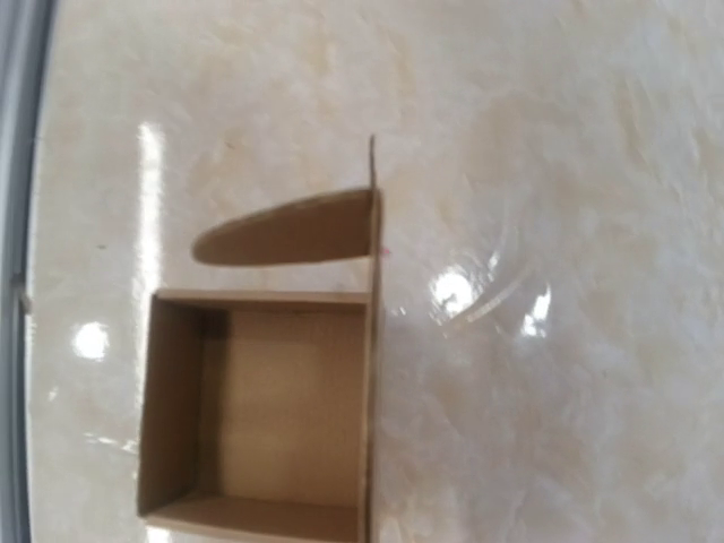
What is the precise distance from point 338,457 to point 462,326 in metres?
0.10

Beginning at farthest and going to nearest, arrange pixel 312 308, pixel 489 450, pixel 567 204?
pixel 567 204 > pixel 489 450 > pixel 312 308

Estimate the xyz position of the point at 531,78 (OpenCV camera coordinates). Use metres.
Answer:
(0.110, -0.122, 0.345)

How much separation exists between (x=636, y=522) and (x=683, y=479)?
38 millimetres

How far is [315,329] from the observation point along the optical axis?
0.30 metres

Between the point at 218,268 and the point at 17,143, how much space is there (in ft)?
0.56

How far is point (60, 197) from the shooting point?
0.34m

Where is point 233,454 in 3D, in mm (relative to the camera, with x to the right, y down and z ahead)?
(-65, 97, 296)

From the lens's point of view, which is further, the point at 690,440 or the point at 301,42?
the point at 301,42

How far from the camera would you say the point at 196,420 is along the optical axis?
0.30m

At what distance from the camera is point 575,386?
30.6cm

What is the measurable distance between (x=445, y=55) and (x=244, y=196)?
6.03 inches

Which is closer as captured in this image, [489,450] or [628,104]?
[489,450]

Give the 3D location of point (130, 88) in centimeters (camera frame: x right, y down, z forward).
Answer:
(-14.6, -11.9, 35.0)

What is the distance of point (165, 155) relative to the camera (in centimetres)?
33.9

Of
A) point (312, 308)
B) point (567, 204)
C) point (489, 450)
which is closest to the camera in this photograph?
point (312, 308)

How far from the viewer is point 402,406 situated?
306mm

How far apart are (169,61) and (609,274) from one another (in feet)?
1.00

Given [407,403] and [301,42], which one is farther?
[301,42]

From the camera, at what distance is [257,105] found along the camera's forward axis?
34.5 cm

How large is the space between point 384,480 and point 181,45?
29.6cm

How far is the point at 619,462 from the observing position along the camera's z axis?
11.68 inches

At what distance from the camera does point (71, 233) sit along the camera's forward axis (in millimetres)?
331
